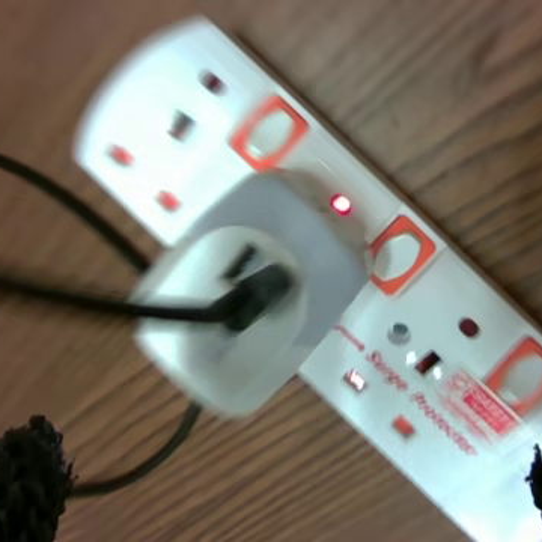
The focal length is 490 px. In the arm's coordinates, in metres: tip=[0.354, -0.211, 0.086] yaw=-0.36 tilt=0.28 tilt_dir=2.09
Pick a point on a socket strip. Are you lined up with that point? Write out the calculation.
Socket strip: pixel (434, 368)
Spot straight below the gripper: (357, 328)
Offset right in the picture: about 0.024 m
Offset up in the picture: about -0.011 m
Picture right, in the arm's axes = (cos(yaw), sin(yaw)) = (cos(-0.36), sin(-0.36)) = (0.936, -0.352)
Picture up, in the arm's axes = (-sin(yaw), cos(yaw)) = (0.352, 0.936)
Move = offset right * picture right + offset up * picture up = 0.024 * (0.936, -0.352) + (-0.011) * (0.352, 0.936) = (0.019, -0.019) m
Target = tip + move = (0.354, -0.211) + (0.019, -0.019) = (0.373, -0.230) m
Length of the move = sqrt(0.019^2 + (-0.019)^2) = 0.027 m
Lined up (within 0.02 m)? 0.027 >= 0.02, so no
